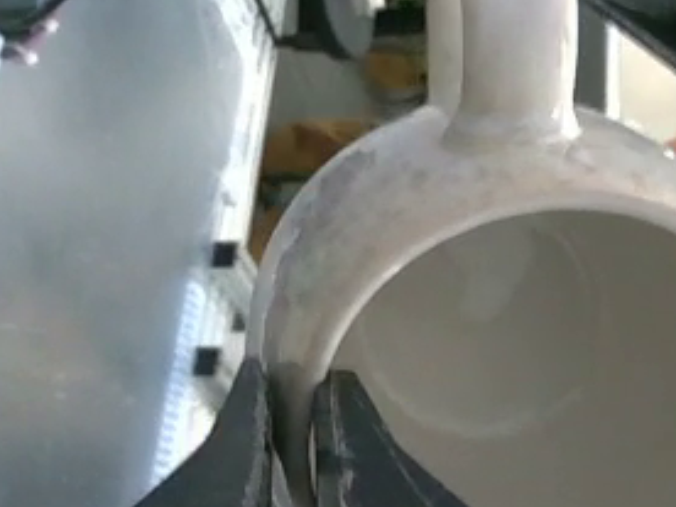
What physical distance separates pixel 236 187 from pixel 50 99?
38.2 cm

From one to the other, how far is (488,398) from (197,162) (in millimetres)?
761

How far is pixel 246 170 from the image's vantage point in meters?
1.058

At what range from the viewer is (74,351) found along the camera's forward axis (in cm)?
68.9

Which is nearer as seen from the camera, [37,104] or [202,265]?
[37,104]

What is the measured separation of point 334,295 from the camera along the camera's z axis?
0.131 m

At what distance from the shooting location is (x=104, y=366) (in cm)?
73.1

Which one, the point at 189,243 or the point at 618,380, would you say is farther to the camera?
the point at 189,243

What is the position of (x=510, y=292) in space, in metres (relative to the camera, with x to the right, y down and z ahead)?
(0.033, 0.008, 0.185)

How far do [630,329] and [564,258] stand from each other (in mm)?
18

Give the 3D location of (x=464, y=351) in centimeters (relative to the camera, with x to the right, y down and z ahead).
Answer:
(2.4, 1.9, 18.7)

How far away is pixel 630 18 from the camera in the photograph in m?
0.254

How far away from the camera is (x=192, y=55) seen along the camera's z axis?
2.993 ft

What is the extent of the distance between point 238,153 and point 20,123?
1.407ft

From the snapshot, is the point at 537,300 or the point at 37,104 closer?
the point at 537,300

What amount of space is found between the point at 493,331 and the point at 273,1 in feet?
3.430

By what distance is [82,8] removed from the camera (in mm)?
704

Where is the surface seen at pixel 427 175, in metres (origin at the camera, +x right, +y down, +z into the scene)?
(0.012, -0.011, 0.132)

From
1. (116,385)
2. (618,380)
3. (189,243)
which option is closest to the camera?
(618,380)

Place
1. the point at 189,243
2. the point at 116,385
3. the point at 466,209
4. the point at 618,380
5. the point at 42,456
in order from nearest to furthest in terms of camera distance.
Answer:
1. the point at 466,209
2. the point at 618,380
3. the point at 42,456
4. the point at 116,385
5. the point at 189,243

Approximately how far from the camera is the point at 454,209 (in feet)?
0.410

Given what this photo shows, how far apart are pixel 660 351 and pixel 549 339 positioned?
22 millimetres

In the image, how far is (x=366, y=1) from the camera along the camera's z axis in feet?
5.150
